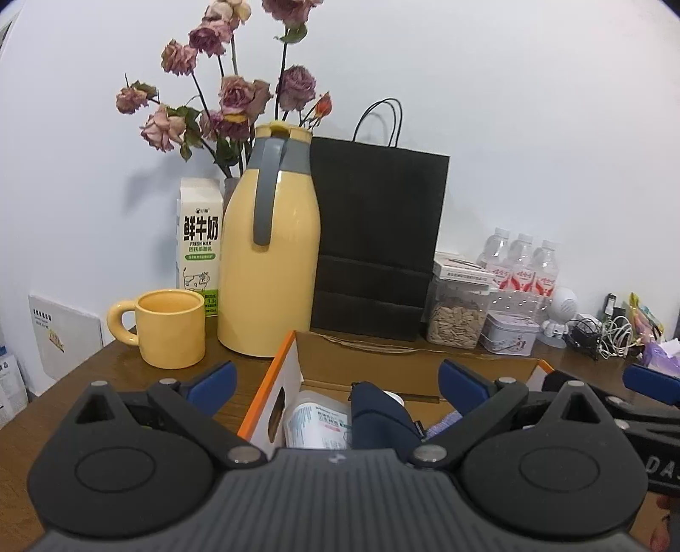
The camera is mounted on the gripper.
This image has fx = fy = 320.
The seed jar seen at x=456, y=316 is the target; the vertical direction the dark blue pouch seen at x=380, y=418 needs to travel in the image is up.
Since the small tin seen at x=510, y=337 won't move, the yellow mug seen at x=168, y=326 must go to the right in the image to meet it.
For the milk carton seen at x=198, y=246 to get to the seed jar seen at x=456, y=316, it must be dragged across the image to the right.
toward the black paper bag seen at x=374, y=237, the camera-relative depth direction for the dark blue pouch seen at x=380, y=418: farther
Left/right direction to push the milk carton seen at x=198, y=246 to the white labelled container seen at x=316, y=427: right.
To place the dark blue pouch seen at x=380, y=418 at the yellow thermos jug seen at x=270, y=254, the robot would have to move it horizontally to the left in the image.
the dark blue pouch seen at x=380, y=418 is the destination; in depth from the camera, the milk carton seen at x=198, y=246 goes closer
